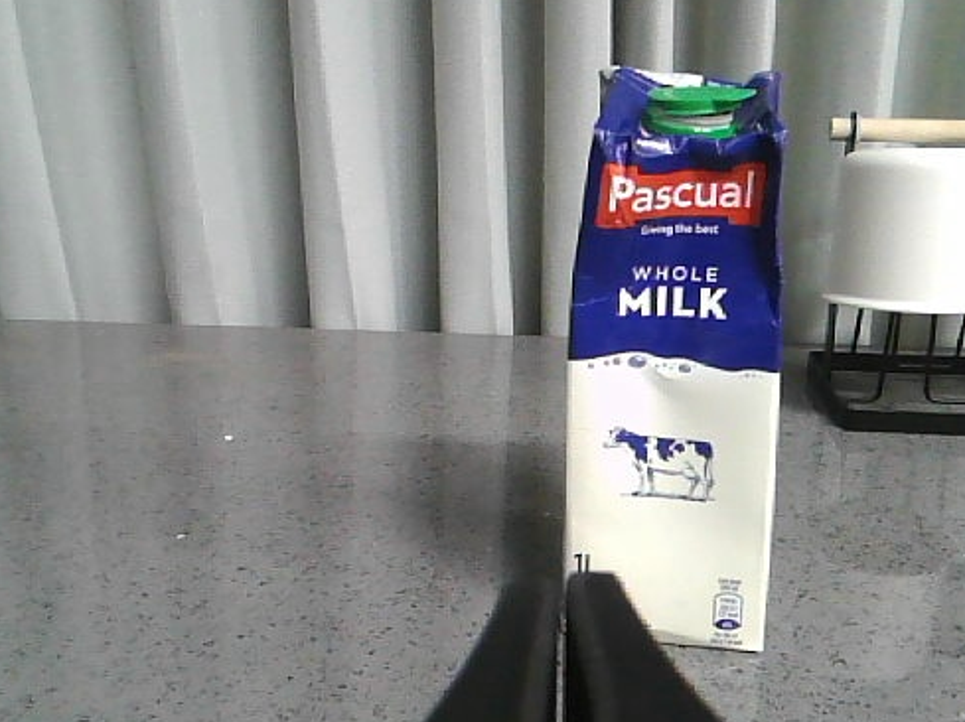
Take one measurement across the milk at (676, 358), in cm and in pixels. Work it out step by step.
Actual span ~ 7.0 cm
Opposite edges: (569, 353), (780, 363)
Span in pixels = sqrt((780 - 569)**2 + (363 - 353)**2) = 211 px
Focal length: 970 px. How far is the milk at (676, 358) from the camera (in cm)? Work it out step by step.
Distance from the camera = focal length * actual span / span in pixels = 970 * 7.0 / 211 = 32.2 cm
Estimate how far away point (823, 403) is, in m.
0.637
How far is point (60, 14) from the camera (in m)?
0.749
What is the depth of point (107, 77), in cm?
76.4
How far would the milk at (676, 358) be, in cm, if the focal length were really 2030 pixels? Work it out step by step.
Distance from the camera = focal length * actual span / span in pixels = 2030 * 7.0 / 211 = 67.3 cm
